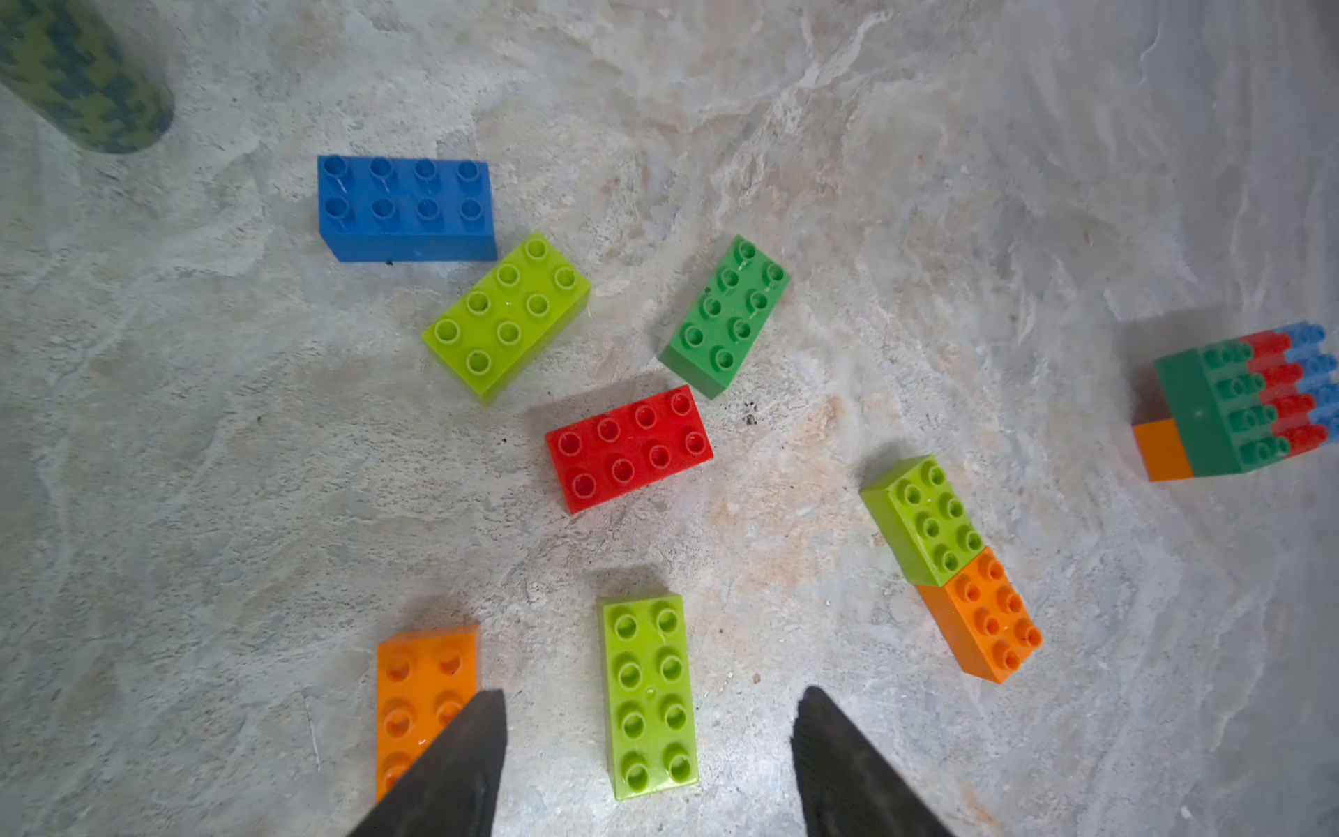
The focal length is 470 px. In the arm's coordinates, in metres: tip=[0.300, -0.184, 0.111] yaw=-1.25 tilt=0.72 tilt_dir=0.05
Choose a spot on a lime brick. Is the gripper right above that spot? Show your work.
Lime brick: at (523, 303)
Where the gripper would land: (601, 636)
Offset right in the picture ≈ -0.034 m
Offset up in the picture ≈ 0.117 m
Picture right, in the arm's axes = (cos(yaw), sin(yaw)) = (cos(-1.25), sin(-1.25)) = (0.315, -0.949)
Picture up, in the arm's axes = (-sin(yaw), cos(yaw)) = (0.949, 0.315)
Move = offset right × picture right + offset up × picture up = -0.034 × (0.315, -0.949) + 0.117 × (0.949, 0.315) = (0.100, 0.069) m
Target = tip + move = (0.300, -0.184) + (0.100, 0.069) = (0.400, -0.115) m
Distance to move = √(0.100² + 0.069²) = 0.121 m
Lined up (within 0.02 m)? 0.121 ≥ 0.02, so no
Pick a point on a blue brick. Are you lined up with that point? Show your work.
Blue brick: at (402, 210)
Where the gripper would land: (601, 636)
Offset right in the picture ≈ -0.080 m
Offset up in the picture ≈ 0.148 m
Picture right, in the arm's axes = (cos(yaw), sin(yaw)) = (cos(-1.25), sin(-1.25)) = (0.315, -0.949)
Picture up, in the arm's axes = (-sin(yaw), cos(yaw)) = (0.949, 0.315)
Move = offset right × picture right + offset up × picture up = -0.080 × (0.315, -0.949) + 0.148 × (0.949, 0.315) = (0.115, 0.123) m
Target = tip + move = (0.300, -0.184) + (0.115, 0.123) = (0.415, -0.061) m
Distance to move = √(0.115² + 0.123²) = 0.168 m
Lined up (within 0.02 m)? 0.168 ≥ 0.02, so no
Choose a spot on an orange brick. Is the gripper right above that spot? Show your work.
Orange brick: at (992, 635)
Where the gripper would land: (601, 636)
Offset right in the picture ≈ 0.169 m
Offset up in the picture ≈ -0.006 m
Picture right, in the arm's axes = (cos(yaw), sin(yaw)) = (cos(-1.25), sin(-1.25)) = (0.315, -0.949)
Picture up, in the arm's axes = (-sin(yaw), cos(yaw)) = (0.949, 0.315)
Move = offset right × picture right + offset up × picture up = 0.169 × (0.315, -0.949) + (-0.006) × (0.949, 0.315) = (0.048, -0.162) m
Target = tip + move = (0.300, -0.184) + (0.048, -0.162) = (0.348, -0.346) m
Distance to move = √(0.048² + (-0.162)²) = 0.169 m
Lined up (within 0.02 m)? 0.169 ≥ 0.02, so no
